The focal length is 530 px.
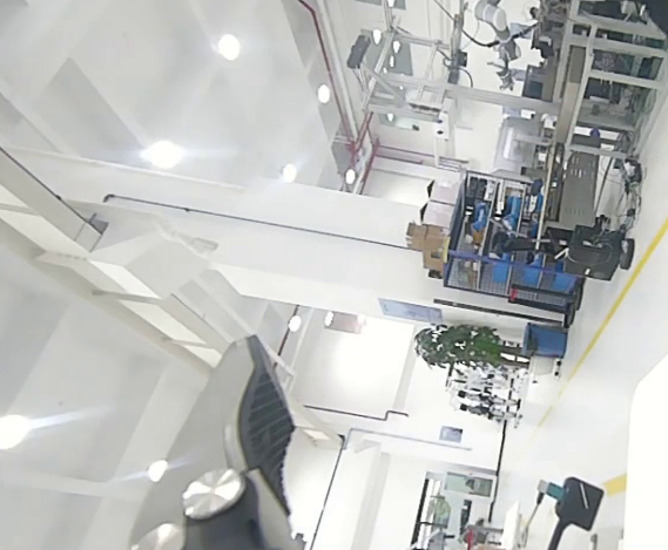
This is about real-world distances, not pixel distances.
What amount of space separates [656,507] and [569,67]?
3864mm

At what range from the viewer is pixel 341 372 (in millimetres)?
7279

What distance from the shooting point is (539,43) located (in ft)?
12.360

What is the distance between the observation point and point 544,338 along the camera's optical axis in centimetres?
511.4

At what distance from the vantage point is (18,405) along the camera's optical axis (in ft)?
17.851

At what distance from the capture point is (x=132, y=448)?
6315mm

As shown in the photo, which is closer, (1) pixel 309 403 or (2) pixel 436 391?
(2) pixel 436 391

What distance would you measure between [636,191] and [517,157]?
3.534 ft

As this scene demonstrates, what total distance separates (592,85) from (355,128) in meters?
3.498

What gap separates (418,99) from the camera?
446.6cm

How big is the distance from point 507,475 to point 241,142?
487.9 cm

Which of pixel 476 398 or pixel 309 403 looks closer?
pixel 476 398

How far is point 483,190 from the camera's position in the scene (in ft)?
15.652

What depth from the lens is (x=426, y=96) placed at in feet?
14.562

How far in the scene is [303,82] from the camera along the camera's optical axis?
6.784 metres

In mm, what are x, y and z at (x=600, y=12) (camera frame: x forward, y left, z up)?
(3425, -1873, 1914)

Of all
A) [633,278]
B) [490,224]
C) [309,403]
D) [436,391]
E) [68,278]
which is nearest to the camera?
[633,278]

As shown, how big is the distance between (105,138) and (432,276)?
2.963m

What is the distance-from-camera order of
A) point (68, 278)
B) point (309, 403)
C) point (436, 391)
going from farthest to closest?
point (309, 403) > point (436, 391) > point (68, 278)

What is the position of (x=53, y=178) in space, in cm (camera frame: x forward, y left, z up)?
(522.4, 203.5, 74.4)

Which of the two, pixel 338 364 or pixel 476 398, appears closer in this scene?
pixel 476 398

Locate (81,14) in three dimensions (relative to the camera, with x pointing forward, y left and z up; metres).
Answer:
(4.698, 1.635, 1.852)

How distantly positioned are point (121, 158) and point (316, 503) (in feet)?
15.221
